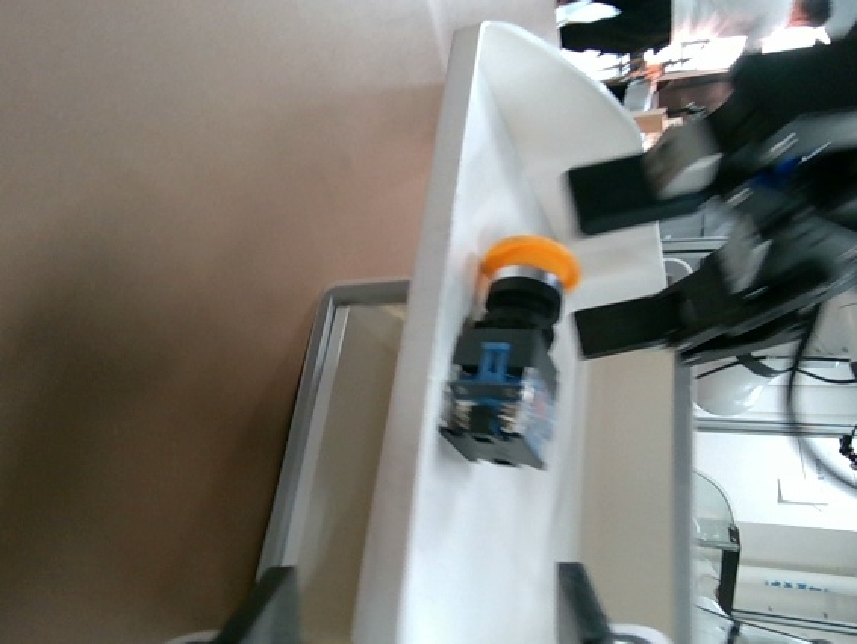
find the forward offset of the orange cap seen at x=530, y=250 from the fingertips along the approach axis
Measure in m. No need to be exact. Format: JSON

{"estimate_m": 0.07}

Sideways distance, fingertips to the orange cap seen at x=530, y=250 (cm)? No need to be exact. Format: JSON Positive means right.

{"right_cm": 4}

